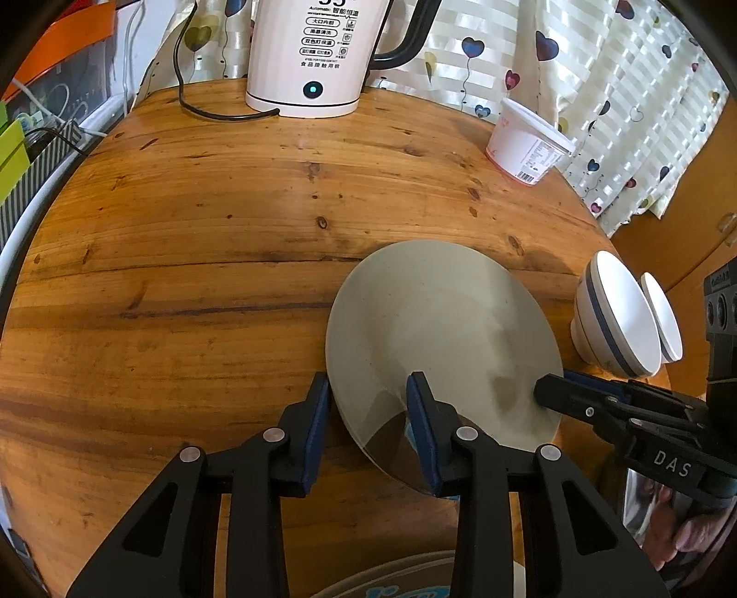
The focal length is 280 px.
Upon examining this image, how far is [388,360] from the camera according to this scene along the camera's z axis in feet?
0.451

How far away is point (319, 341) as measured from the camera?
14.2 centimetres

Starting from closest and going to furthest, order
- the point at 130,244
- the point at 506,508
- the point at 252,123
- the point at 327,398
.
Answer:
the point at 506,508 → the point at 327,398 → the point at 130,244 → the point at 252,123

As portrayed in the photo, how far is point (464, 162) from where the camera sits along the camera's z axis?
0.948 feet

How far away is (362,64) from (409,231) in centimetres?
21.9

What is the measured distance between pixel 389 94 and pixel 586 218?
388mm

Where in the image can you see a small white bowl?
(663, 322)

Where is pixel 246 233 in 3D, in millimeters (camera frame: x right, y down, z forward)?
(-75, -46, 161)

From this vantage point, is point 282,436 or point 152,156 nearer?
point 282,436

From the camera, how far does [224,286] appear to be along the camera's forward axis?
0.464 ft

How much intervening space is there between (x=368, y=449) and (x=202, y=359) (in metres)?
0.088

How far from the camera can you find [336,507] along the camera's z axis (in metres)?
0.105

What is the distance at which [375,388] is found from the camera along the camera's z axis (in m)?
0.122

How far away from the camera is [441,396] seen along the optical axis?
137 mm

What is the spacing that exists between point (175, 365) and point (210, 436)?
39mm

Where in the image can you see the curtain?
(622, 92)

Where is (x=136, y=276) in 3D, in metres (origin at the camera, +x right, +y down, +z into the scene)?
(-0.138, -0.019, 0.128)

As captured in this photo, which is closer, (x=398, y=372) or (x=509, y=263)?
(x=398, y=372)

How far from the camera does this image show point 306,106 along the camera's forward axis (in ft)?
0.793
